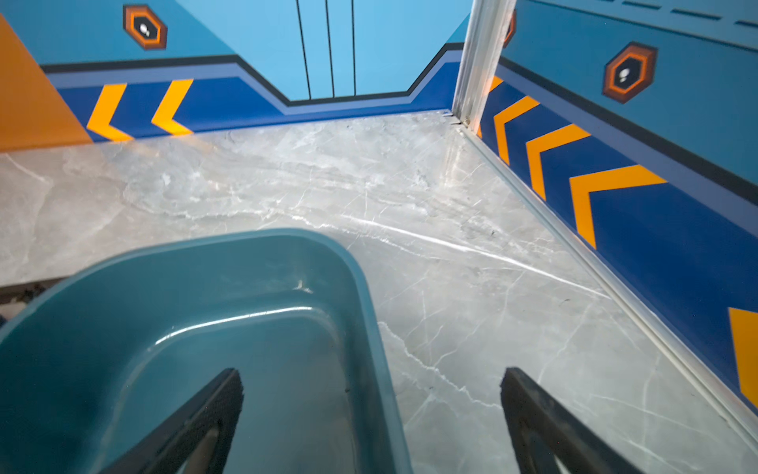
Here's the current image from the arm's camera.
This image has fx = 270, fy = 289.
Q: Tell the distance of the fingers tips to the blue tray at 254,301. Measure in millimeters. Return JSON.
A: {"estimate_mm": 119}
